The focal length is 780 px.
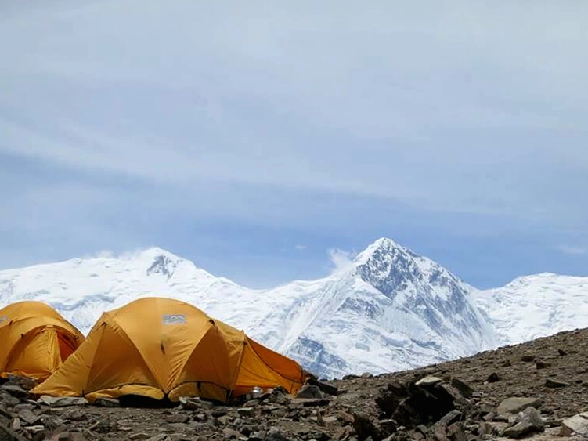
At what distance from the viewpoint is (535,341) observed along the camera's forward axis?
23.2 metres

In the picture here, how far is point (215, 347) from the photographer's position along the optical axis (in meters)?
20.1

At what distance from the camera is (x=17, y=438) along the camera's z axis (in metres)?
12.4

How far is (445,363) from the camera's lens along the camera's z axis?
2304cm

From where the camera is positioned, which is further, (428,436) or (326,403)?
(326,403)

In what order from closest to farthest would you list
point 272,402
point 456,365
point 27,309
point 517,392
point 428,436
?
point 428,436, point 517,392, point 272,402, point 456,365, point 27,309

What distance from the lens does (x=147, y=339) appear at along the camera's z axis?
19.6 metres

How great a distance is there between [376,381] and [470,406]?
801cm

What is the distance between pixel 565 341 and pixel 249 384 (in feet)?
27.9

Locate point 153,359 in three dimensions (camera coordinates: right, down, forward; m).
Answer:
(-3.42, 3.41, 19.32)

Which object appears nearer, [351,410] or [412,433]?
[412,433]

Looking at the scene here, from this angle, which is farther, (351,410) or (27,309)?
(27,309)

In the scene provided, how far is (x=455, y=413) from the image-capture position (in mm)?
13096

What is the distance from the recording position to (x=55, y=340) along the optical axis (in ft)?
80.0

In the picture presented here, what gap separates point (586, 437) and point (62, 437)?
814 centimetres

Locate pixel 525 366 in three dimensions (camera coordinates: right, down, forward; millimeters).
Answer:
(5312, 3339, 17791)

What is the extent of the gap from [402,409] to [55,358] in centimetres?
1375

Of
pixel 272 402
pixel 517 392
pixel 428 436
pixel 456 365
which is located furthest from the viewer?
pixel 456 365

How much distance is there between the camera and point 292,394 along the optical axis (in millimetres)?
20007

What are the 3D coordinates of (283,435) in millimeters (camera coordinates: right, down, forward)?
(-180, 3556, 12962)

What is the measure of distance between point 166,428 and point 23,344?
1123 centimetres

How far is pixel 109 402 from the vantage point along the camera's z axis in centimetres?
1816

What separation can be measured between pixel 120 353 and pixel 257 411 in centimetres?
463
